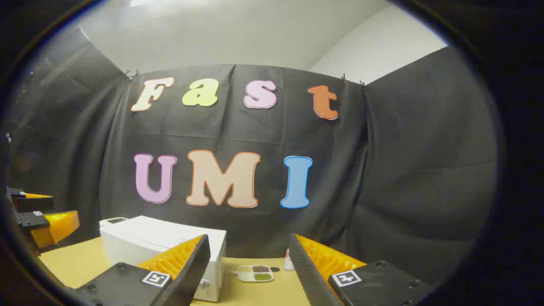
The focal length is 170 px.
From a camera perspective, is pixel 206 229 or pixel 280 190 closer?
pixel 206 229

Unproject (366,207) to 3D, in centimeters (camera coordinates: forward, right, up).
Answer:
(77.5, 54.6, -32.7)

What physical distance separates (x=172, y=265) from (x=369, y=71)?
1.507m

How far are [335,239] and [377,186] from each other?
0.431m

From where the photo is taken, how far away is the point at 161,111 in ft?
2.503

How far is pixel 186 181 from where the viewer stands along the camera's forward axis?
72.3cm

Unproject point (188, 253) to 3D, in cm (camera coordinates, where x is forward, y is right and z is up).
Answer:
(9.2, -6.3, -8.7)

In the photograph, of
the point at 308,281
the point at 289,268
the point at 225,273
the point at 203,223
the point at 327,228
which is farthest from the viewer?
the point at 327,228

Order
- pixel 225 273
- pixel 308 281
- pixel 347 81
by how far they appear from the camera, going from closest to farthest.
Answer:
pixel 308 281
pixel 225 273
pixel 347 81

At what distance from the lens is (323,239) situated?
80.5cm

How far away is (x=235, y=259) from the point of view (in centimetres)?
66.9

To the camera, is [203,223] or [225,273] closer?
[225,273]

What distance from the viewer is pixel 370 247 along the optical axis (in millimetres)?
628

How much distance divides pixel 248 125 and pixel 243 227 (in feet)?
1.930

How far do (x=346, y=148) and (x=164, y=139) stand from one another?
1.012 metres

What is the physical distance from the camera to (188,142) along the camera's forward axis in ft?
2.487

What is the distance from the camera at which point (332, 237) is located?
2.675 feet

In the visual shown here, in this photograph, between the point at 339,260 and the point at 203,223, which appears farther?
the point at 203,223

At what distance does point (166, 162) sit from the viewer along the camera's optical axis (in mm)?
719

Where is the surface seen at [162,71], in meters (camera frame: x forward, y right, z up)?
(0.808, -0.719, 0.673)

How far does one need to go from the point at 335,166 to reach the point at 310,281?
33.71 inches

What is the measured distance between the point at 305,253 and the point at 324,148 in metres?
0.834

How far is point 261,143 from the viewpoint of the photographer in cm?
82.2
